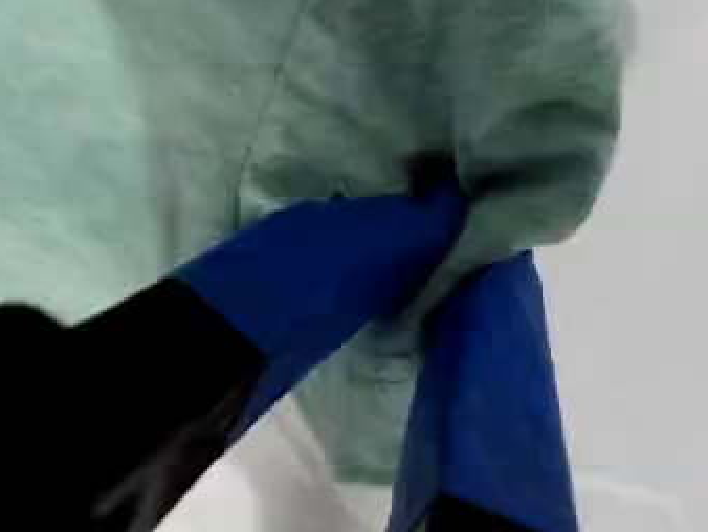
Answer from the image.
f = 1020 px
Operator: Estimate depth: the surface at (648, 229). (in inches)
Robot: 7 in
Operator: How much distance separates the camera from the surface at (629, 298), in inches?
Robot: 7 in
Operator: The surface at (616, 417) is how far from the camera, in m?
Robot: 0.21 m
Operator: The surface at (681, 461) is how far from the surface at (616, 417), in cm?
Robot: 2 cm
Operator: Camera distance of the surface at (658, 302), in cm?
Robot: 19 cm
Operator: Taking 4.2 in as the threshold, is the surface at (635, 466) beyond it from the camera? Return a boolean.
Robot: true
